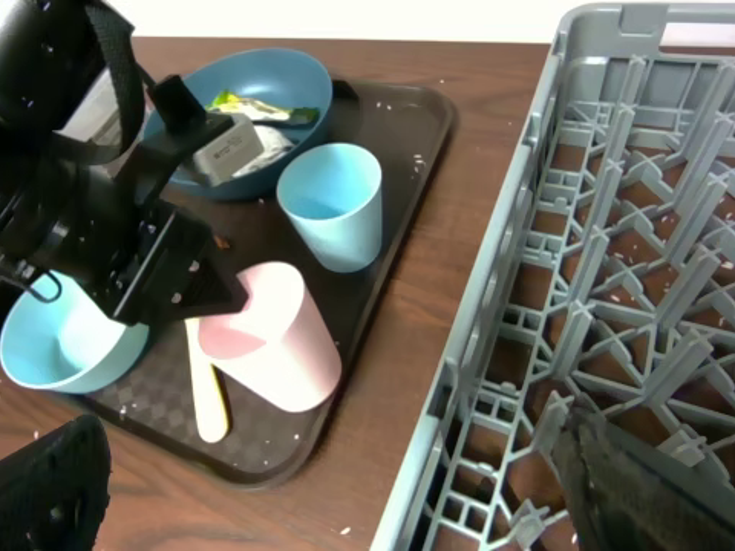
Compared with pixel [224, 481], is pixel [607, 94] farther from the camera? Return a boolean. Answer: true
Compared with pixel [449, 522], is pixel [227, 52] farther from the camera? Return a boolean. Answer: true
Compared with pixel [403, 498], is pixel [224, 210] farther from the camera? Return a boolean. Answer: true
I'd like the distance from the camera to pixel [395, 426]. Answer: The camera is 0.340 metres from pixel [395, 426].
